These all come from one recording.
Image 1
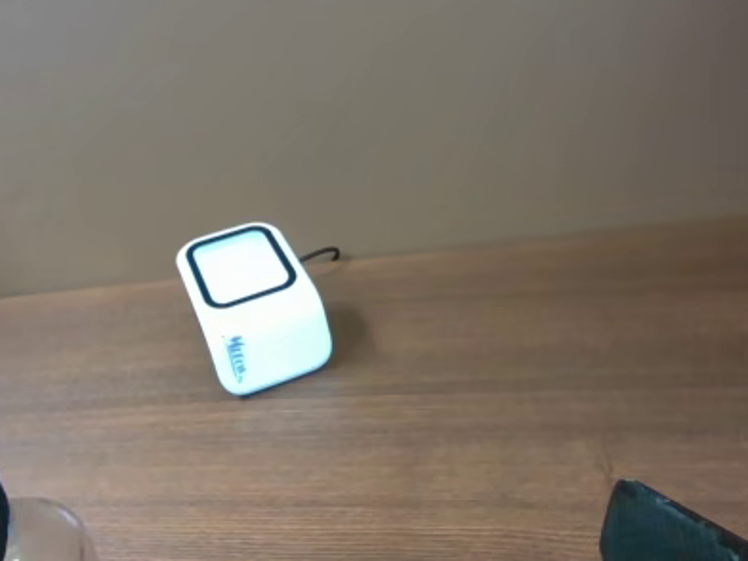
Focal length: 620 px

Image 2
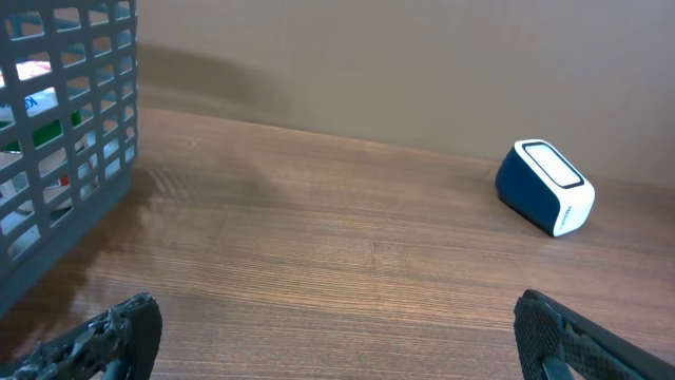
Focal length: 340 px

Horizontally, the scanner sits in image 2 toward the right.
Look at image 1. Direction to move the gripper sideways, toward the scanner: left.
